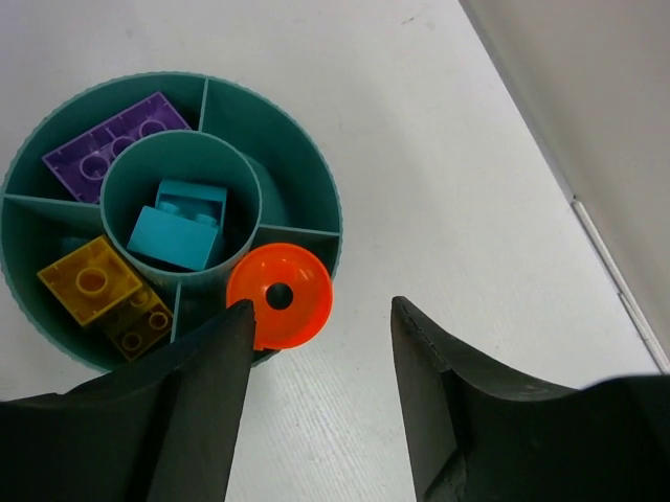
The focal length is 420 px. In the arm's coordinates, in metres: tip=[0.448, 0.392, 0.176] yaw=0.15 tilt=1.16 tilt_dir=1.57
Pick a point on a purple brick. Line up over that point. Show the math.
Purple brick: at (80, 162)
Spot straight below the gripper: (301, 317)
Offset right in the image ≈ -0.102 m
Offset up in the image ≈ 0.073 m
Image right, in the arm's axes = (cos(yaw), sin(yaw)) = (cos(0.15), sin(0.15)) = (0.989, 0.149)
Image up, in the arm's axes = (-sin(yaw), cos(yaw)) = (-0.149, 0.989)
Move = offset right × image right + offset up × image up = -0.102 × (0.989, 0.149) + 0.073 × (-0.149, 0.989) = (-0.112, 0.057) m
Target = tip + move = (0.448, 0.392) + (-0.112, 0.057) = (0.336, 0.449) m
Length of the move = √((-0.112)² + 0.057²) = 0.126 m
Already lined up (within 0.02 m)? 0.126 ≥ 0.02, so no
